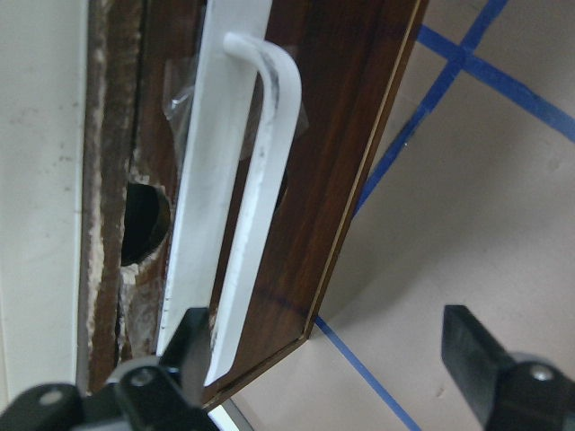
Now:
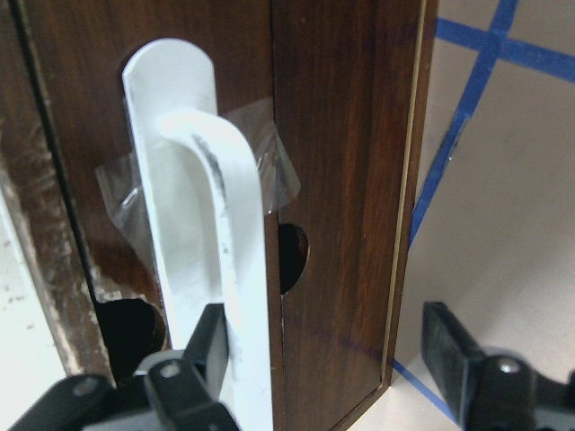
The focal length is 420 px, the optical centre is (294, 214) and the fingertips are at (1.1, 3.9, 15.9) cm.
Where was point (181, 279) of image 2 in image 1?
[199, 180]
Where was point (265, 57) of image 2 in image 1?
[302, 11]
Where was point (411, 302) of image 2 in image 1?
[344, 264]
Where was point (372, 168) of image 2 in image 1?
[347, 135]
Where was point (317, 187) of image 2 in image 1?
[306, 138]
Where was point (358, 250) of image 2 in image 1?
[319, 205]
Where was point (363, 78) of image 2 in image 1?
[361, 56]
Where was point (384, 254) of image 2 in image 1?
[334, 216]
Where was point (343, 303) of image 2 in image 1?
[296, 250]
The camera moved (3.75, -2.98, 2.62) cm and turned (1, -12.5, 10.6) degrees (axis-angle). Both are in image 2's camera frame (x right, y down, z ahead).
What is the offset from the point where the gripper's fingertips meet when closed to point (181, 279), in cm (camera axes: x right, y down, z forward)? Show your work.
In image 1: (199, 180)
Lens distortion: small
Without the rotation = (199, 180) rotated by (-1, 12.5, -10.6) degrees = (288, 197)
Shift in x = 288 - 181 = 107 px
Pixels from centre = 288 - 294 = -6 px
Depth = (focal length * move right - pixels from centre * move ahead) / shift = (420 * 3.75 - (-6) * 2.62) / 107 = (1575 - (-15.72)) / 107 = 1590.72 / 107 = 14.9 cm
Right of the camera = (x - centre x) * depth / focal length = (181 - 294) * 14.9 / 420 = -4.0 cm
Down from the camera = (y - centre y) * depth / focal length = (279 - 214) * 14.9 / 420 = 2.3 cm
Offset = (right, down, depth) - fingertips = (-4.0, 2.3, 14.9) - (1.1, 3.9, 15.9) = (-5.1, -1.6, -1.0) cm
Between the fingers? no
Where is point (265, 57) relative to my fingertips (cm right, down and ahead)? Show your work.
In image 1: (302, 11)
Lens distortion: small
Without the rotation = (302, 11) rotated by (-1, 12.5, -10.6) degrees = (357, 10)
Shift in x = 357 - 265 = 92 px
Pixels from centre = 357 - 294 = 63 px
Depth = (focal length * move right - pixels from centre * move ahead) / shift = (420 * 3.75 - 63 * 2.62) / 92 = (1575 - 165.06) / 92 = 1409.94 / 92 = 15.3 cm
Right of the camera = (x - centre x) * depth / focal length = (265 - 294) * 15.3 / 420 = -1.1 cm
Down from the camera = (y - centre y) * depth / focal length = (57 - 214) * 15.3 / 420 = -5.7 cm
Offset = (right, down, depth) - fingertips = (-1.1, -5.7, 15.3) - (1.1, 3.9, 15.9) = (-2.2, -9.6, -0.6) cm
Between the fingers? no
